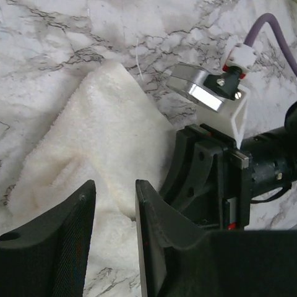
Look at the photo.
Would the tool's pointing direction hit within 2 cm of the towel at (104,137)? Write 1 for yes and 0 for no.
0

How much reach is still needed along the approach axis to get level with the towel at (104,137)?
Approximately 71 mm.

